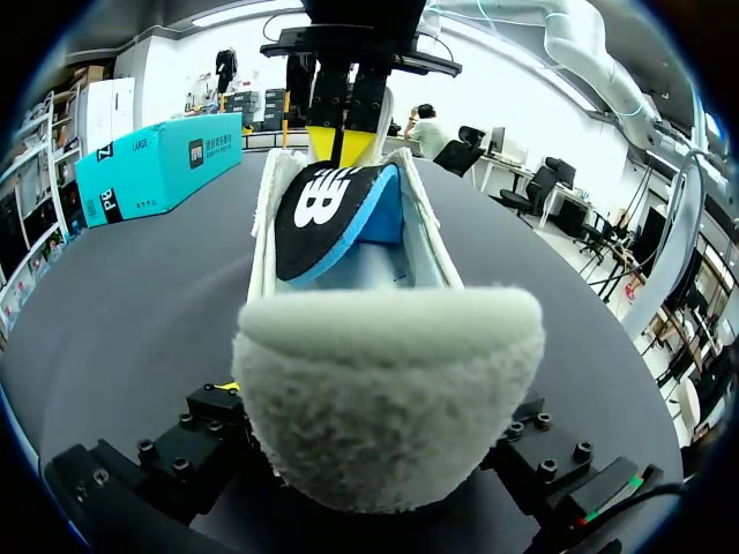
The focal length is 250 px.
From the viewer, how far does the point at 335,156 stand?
0.140 meters

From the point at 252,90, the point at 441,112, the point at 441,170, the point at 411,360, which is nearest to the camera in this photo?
the point at 411,360

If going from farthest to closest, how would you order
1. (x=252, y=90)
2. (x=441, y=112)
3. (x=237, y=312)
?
(x=441, y=112)
(x=252, y=90)
(x=237, y=312)

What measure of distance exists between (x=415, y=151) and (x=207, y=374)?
2.633 m

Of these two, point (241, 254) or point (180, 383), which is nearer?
point (180, 383)

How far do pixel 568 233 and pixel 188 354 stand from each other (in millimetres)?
4981

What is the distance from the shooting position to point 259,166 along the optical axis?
1.760 feet

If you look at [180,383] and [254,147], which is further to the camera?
[254,147]

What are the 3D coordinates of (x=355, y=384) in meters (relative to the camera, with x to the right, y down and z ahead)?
(-0.002, 0.018, 0.041)

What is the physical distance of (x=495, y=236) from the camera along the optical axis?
346mm

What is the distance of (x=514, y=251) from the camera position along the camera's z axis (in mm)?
315

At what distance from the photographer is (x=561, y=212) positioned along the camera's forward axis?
128.54 inches

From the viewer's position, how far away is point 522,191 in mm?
2869

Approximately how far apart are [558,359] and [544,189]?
3026 millimetres

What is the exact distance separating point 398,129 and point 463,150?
3.036ft

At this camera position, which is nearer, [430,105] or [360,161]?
[360,161]

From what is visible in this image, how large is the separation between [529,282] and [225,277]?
13.04 inches

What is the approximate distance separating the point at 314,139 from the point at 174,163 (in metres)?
0.346

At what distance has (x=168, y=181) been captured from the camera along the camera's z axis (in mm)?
274

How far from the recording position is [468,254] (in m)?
0.278

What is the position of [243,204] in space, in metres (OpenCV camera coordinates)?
(-0.189, -0.120, 0.325)

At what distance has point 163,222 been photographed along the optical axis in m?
0.269

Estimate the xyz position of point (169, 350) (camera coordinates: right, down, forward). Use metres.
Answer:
(-0.139, 0.047, 0.125)
